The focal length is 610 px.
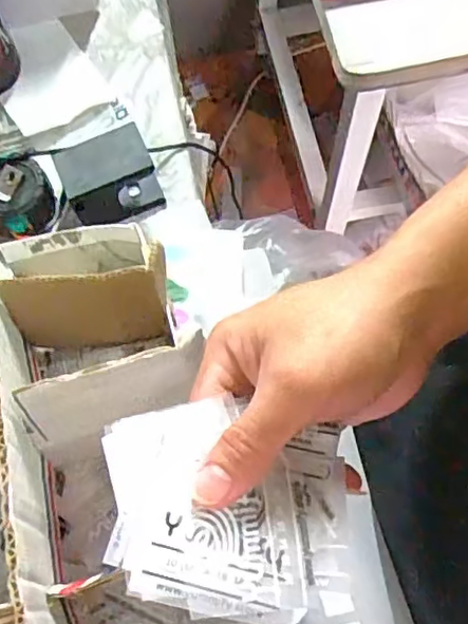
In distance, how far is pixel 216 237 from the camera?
0.581 m

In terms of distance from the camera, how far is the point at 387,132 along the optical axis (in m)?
1.142

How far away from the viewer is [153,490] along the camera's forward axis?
233mm

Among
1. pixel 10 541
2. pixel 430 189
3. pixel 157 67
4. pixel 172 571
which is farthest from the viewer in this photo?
pixel 430 189

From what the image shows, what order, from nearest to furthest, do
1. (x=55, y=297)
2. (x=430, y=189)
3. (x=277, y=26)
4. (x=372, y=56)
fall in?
1. (x=55, y=297)
2. (x=372, y=56)
3. (x=430, y=189)
4. (x=277, y=26)

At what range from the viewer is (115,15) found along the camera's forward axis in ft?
2.203

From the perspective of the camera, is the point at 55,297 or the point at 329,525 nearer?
the point at 329,525

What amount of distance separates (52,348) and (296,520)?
256 mm

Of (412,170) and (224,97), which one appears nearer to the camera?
(412,170)

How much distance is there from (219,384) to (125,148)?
35.7cm

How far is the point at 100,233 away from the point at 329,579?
0.290m

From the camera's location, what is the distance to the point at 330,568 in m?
0.228

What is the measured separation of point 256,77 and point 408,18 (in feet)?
3.367

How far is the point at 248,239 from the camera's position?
2.326ft

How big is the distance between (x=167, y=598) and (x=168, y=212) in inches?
16.66

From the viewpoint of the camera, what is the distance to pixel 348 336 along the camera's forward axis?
0.230 metres

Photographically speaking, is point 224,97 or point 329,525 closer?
point 329,525

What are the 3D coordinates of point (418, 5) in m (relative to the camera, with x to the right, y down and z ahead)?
(0.153, -0.251, 0.530)

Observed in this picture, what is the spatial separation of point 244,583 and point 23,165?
464 millimetres

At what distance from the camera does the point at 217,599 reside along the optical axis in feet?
0.710

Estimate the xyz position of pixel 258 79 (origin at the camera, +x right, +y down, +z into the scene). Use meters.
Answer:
(0.057, -0.546, 1.502)

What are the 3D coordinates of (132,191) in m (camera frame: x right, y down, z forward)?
(-0.096, -0.113, 0.592)

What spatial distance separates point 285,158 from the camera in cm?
146.7
